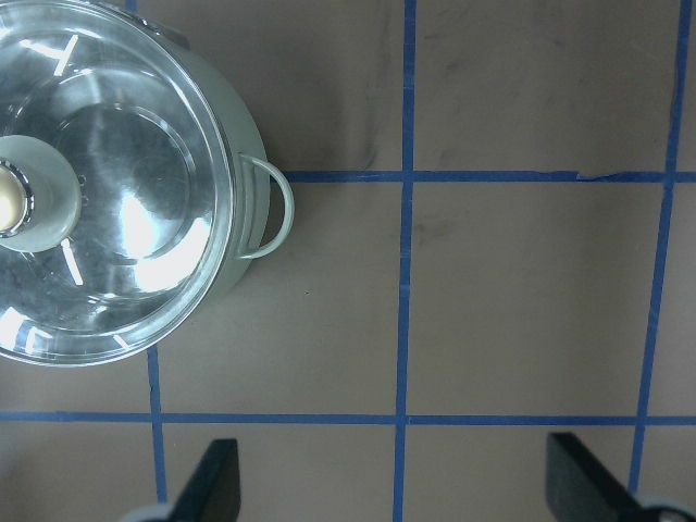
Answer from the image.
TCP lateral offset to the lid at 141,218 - left 0.189 m
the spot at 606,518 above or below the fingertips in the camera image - below
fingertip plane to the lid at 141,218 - 0.272 m
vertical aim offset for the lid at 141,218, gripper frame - up 0.070 m
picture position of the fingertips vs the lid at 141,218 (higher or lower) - lower
